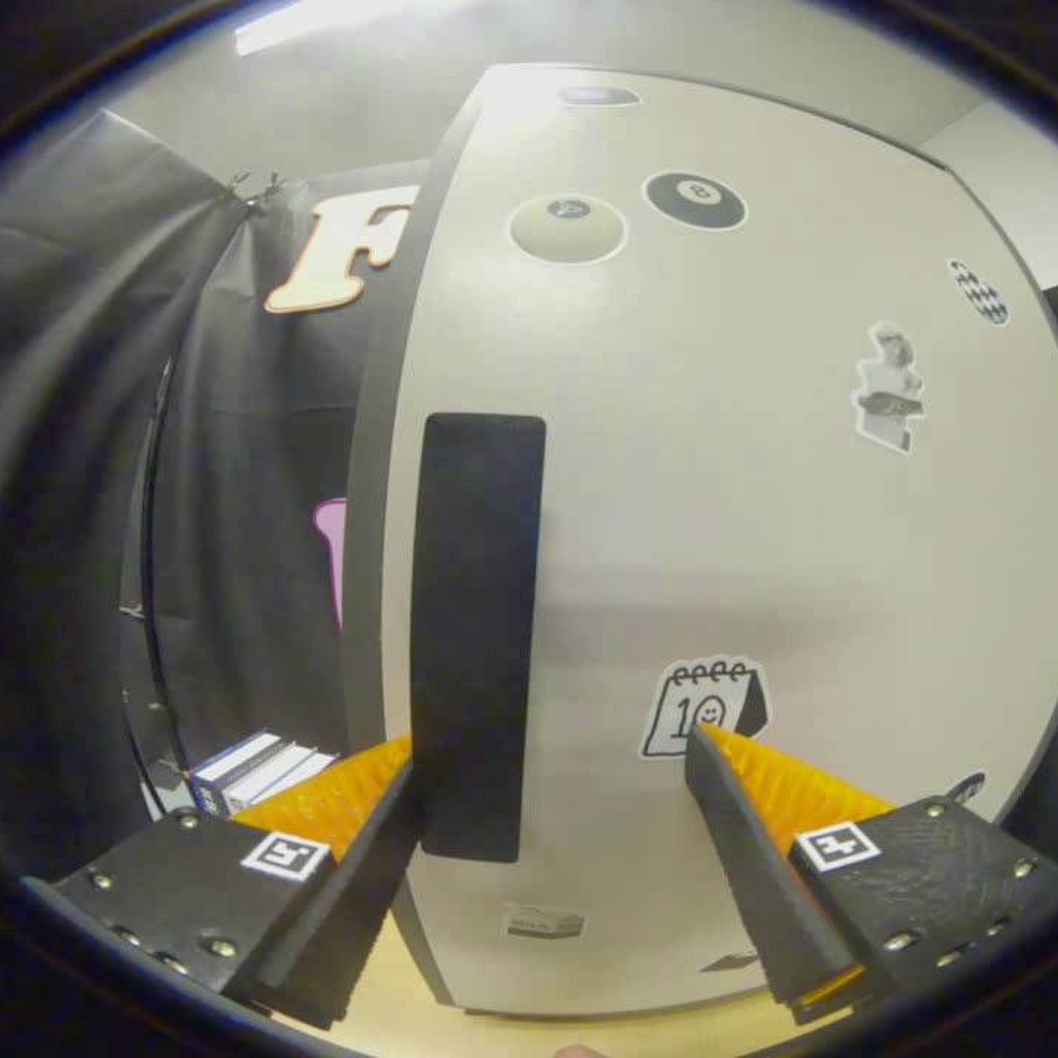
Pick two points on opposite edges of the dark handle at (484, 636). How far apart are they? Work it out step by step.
Actual span ~ 2.5 cm
Opposite edges: (411, 632), (531, 640)
Span in pixels = sqrt((531 - 411)**2 + (640 - 632)**2) = 120 px
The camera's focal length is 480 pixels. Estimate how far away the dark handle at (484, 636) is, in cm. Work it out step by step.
Distance from the camera = focal length * actual span / span in pixels = 480 * 2.5 / 120 = 10.0 cm
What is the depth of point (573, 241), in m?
0.116
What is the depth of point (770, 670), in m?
0.121
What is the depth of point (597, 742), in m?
0.120
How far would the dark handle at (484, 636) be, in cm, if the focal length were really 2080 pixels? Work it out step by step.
Distance from the camera = focal length * actual span / span in pixels = 2080 * 2.5 / 120 = 43.3 cm
